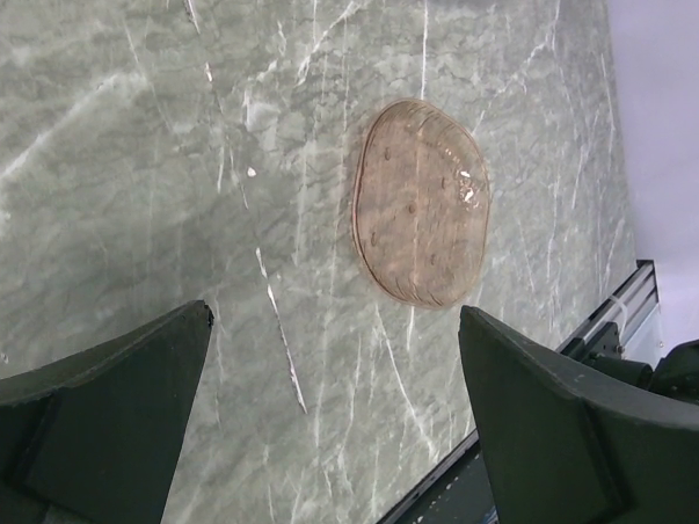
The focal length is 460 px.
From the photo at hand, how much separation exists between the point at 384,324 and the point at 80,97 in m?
0.22

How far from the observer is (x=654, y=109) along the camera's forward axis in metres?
0.63

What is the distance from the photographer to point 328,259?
0.29m

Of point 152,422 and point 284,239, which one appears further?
point 284,239

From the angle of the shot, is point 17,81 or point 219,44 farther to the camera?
point 219,44

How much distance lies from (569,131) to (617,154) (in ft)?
0.50

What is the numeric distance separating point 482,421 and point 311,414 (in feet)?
0.59

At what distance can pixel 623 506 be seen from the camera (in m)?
0.06

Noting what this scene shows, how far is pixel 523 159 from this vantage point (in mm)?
451

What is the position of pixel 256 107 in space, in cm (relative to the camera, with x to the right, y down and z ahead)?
(-5.3, -8.8, 25.8)

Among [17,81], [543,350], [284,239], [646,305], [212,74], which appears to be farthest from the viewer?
[646,305]

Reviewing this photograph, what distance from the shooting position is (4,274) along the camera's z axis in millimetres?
184

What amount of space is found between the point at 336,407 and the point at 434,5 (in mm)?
317

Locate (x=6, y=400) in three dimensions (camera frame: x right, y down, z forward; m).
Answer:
(-0.052, 0.021, 0.069)

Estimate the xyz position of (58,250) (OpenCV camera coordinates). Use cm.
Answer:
(-12.6, -0.5, 19.6)

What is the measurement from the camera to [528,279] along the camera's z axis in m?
0.46

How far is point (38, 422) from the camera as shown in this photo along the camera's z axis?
70mm

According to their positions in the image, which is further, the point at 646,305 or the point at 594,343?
the point at 646,305

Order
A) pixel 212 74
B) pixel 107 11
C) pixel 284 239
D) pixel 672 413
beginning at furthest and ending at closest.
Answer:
pixel 284 239 → pixel 212 74 → pixel 107 11 → pixel 672 413

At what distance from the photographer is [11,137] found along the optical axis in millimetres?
185

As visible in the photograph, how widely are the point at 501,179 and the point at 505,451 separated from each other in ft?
1.18

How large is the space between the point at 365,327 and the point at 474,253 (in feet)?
0.46

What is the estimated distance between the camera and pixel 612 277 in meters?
0.61
